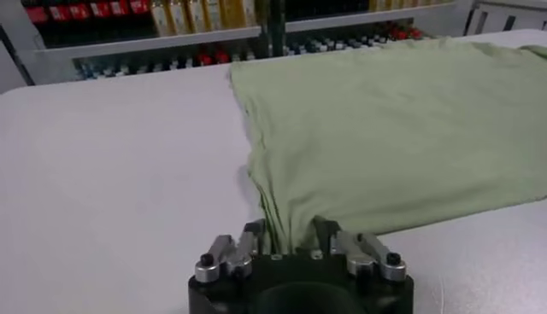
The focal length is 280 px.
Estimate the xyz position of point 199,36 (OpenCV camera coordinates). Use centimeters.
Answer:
(-31.3, -52.9, 118.5)

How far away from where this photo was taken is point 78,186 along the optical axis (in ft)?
1.013

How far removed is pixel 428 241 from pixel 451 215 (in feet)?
0.133

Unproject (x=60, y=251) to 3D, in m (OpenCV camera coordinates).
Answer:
(-0.184, 0.077, 0.241)

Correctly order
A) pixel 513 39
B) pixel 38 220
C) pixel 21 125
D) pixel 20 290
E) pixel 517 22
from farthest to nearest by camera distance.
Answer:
1. pixel 517 22
2. pixel 513 39
3. pixel 21 125
4. pixel 38 220
5. pixel 20 290

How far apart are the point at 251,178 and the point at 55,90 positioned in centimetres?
47.1

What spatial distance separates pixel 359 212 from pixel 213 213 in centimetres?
13.6

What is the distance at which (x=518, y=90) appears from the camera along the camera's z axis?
1.430 feet

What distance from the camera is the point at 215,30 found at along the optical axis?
1.209 meters

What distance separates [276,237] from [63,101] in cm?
46.9

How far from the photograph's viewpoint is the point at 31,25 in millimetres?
1083

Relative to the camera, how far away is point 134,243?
9.61 inches

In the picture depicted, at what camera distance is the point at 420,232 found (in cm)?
23.9

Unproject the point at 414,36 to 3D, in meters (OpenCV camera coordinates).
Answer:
(0.721, -0.643, 1.435)

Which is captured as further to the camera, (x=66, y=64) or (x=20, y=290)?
(x=66, y=64)

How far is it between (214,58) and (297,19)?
0.419 meters

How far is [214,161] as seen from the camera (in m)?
0.332

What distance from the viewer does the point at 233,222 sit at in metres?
0.258

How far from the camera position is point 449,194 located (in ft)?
0.882

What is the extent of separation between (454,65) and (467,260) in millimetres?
445

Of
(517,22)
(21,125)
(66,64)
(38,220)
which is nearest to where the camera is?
(38,220)

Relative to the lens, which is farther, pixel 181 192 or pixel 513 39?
pixel 513 39

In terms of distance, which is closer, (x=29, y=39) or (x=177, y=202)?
(x=177, y=202)
